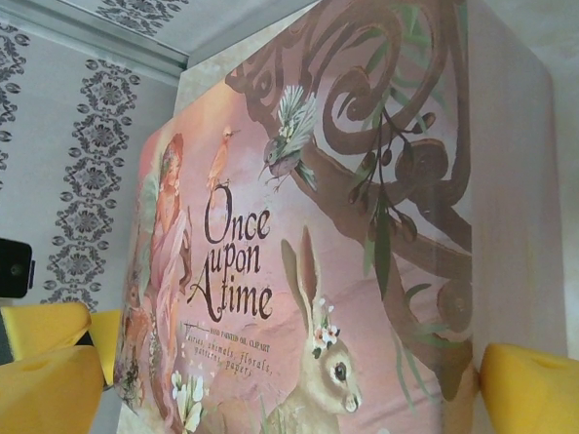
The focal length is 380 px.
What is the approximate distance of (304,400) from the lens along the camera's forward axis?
0.11m

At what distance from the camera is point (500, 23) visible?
0.387ft

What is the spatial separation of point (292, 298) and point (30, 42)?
527 mm

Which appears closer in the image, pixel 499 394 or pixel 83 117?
pixel 499 394

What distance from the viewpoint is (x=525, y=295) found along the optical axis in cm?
10.8

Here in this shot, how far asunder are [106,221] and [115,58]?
0.22m

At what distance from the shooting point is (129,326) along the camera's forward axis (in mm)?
246

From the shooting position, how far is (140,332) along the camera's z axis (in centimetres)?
22.9

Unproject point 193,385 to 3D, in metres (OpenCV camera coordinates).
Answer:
(-0.042, 0.074, 0.166)

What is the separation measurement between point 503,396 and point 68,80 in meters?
0.57

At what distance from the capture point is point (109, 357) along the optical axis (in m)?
0.28

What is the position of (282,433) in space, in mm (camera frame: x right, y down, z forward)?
(-2, 65, 114)

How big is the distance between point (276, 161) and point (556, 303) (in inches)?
4.18

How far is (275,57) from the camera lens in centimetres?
14.8

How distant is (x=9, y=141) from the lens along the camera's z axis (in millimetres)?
464

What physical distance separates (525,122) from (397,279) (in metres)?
0.08

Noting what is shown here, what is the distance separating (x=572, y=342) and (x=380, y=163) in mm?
100

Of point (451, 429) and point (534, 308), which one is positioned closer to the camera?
point (451, 429)

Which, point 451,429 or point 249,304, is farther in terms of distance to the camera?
point 249,304

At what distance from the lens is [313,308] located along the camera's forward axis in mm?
111

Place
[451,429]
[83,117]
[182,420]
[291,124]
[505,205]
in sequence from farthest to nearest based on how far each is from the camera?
[83,117]
[182,420]
[291,124]
[505,205]
[451,429]

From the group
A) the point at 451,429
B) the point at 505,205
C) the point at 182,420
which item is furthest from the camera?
the point at 182,420

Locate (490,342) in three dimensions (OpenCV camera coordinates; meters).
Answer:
(0.047, 0.029, 0.089)
